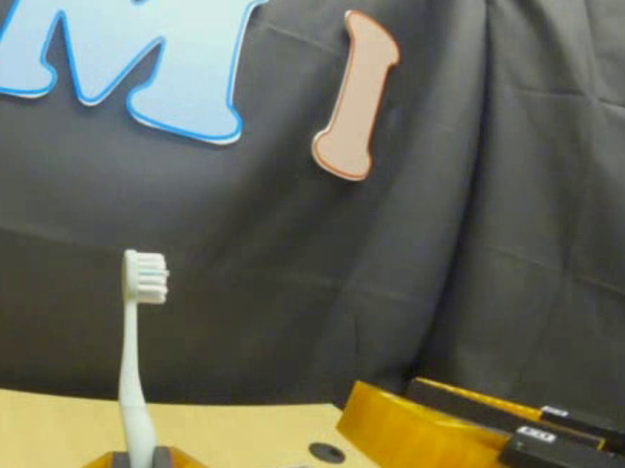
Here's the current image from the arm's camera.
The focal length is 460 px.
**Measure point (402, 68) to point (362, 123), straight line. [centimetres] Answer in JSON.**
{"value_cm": 19.8}

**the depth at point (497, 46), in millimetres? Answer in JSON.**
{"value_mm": 1056}

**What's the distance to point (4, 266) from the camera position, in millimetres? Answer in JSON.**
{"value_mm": 492}

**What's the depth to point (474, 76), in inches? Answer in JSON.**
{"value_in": 40.1}

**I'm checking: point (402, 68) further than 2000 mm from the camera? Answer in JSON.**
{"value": false}

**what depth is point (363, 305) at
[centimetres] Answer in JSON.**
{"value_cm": 90.3}

